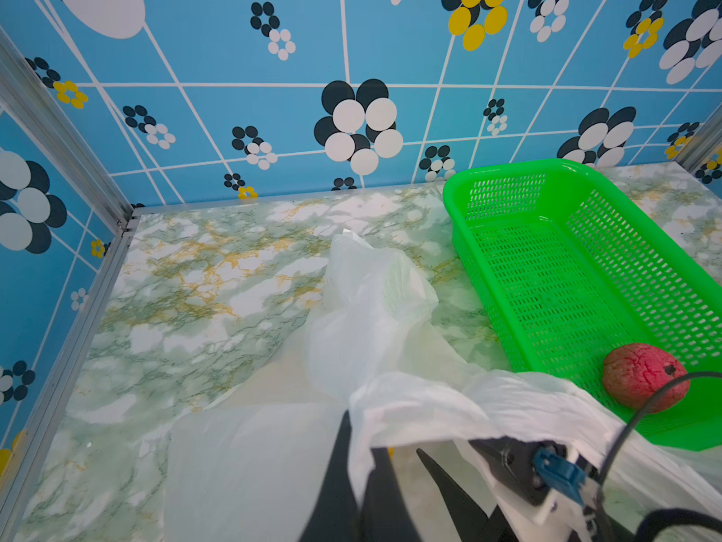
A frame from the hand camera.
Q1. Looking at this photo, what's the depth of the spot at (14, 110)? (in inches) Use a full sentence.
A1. The spot at (14, 110) appears at a camera distance of 15.3 inches.

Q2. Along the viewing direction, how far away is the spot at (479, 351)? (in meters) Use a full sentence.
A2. The spot at (479, 351) is at a depth of 0.415 meters.

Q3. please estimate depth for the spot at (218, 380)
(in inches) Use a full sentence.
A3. Measured from the camera, the spot at (218, 380) is 15.4 inches away.

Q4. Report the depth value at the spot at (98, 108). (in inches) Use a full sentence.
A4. The distance between the lens and the spot at (98, 108) is 17.2 inches.

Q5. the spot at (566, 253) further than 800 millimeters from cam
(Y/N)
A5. N

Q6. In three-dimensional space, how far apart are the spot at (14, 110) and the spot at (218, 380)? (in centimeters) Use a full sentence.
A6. The estimated distance from the spot at (218, 380) to the spot at (14, 110) is 43.5 centimeters.

